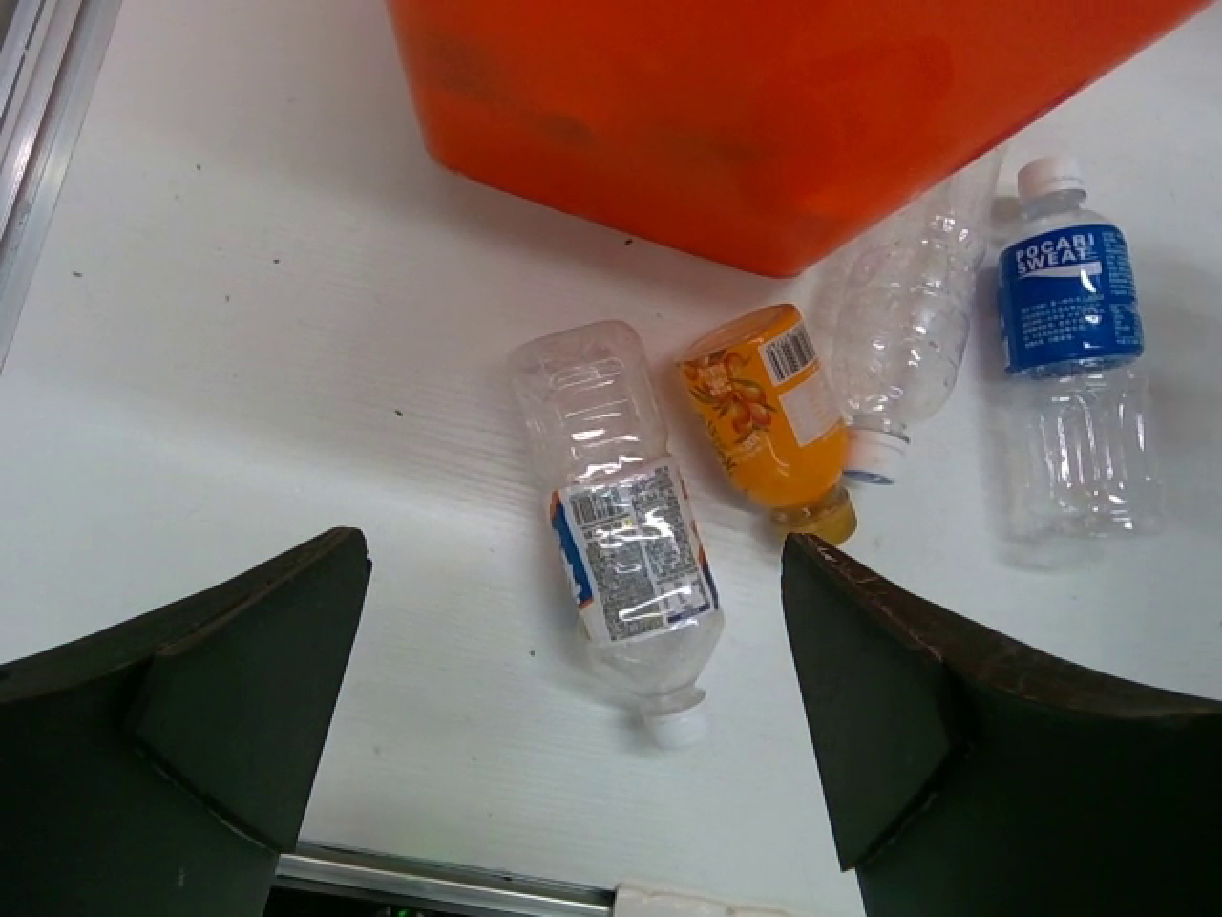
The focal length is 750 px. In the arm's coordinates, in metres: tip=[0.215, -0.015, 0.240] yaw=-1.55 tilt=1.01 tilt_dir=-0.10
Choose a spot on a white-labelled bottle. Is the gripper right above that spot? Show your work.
White-labelled bottle: pixel (619, 535)
Spot straight below the gripper: (503, 549)
Error right in the picture ~ 0.046 m
Error up in the picture ~ 0.006 m
Picture right, in the arm's axes = (cos(yaw), sin(yaw)) = (cos(-1.55), sin(-1.55)) = (0.021, -1.000)
Picture up, in the arm's axes = (-sin(yaw), cos(yaw)) = (1.000, 0.021)
Move = error right * picture right + error up * picture up = 0.046 * (0.021, -1.000) + 0.006 * (1.000, 0.021) = (0.007, -0.046) m
New position = tip + move = (0.215, -0.015) + (0.007, -0.046) = (0.222, -0.061) m
Distance to move = sqrt(0.007**2 + (-0.046)**2) = 0.047 m
Lined up (within 0.02 m)? 0.047 >= 0.02, so no
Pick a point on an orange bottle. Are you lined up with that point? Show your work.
Orange bottle: pixel (776, 421)
Spot straight below the gripper: (503, 549)
Error right in the picture ~ 0.117 m
Error up in the picture ~ 0.058 m
Picture right, in the arm's axes = (cos(yaw), sin(yaw)) = (cos(-1.55), sin(-1.55)) = (0.021, -1.000)
Picture up, in the arm's axes = (-sin(yaw), cos(yaw)) = (1.000, 0.021)
Move = error right * picture right + error up * picture up = 0.117 * (0.021, -1.000) + 0.058 * (1.000, 0.021) = (0.060, -0.116) m
New position = tip + move = (0.215, -0.015) + (0.060, -0.116) = (0.275, -0.131) m
Distance to move = sqrt(0.060**2 + (-0.116)**2) = 0.131 m
Lined up (within 0.02 m)? 0.131 >= 0.02, so no
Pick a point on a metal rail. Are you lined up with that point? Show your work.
Metal rail: pixel (440, 883)
Spot straight below the gripper: (503, 549)
Error right in the picture ~ -0.029 m
Error up in the picture ~ -0.161 m
Picture right, in the arm's axes = (cos(yaw), sin(yaw)) = (cos(-1.55), sin(-1.55)) = (0.021, -1.000)
Picture up, in the arm's axes = (-sin(yaw), cos(yaw)) = (1.000, 0.021)
Move = error right * picture right + error up * picture up = -0.029 * (0.021, -1.000) + (-0.161) * (1.000, 0.021) = (-0.162, 0.026) m
New position = tip + move = (0.215, -0.015) + (-0.162, 0.026) = (0.053, 0.011) m
Distance to move = sqrt((-0.162)**2 + 0.026**2) = 0.164 m
Lined up (within 0.02 m)? 0.164 >= 0.02, so no
